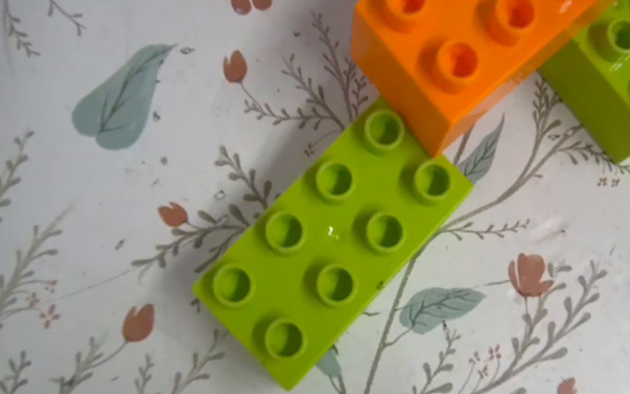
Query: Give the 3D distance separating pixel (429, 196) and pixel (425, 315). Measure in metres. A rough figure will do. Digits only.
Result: 0.03
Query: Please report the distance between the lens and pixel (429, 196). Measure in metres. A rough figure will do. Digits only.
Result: 0.13
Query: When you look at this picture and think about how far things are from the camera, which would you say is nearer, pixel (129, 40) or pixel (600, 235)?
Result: pixel (600, 235)
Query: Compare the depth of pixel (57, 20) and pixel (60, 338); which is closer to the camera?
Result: pixel (60, 338)
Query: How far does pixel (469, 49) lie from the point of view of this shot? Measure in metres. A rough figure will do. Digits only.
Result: 0.12
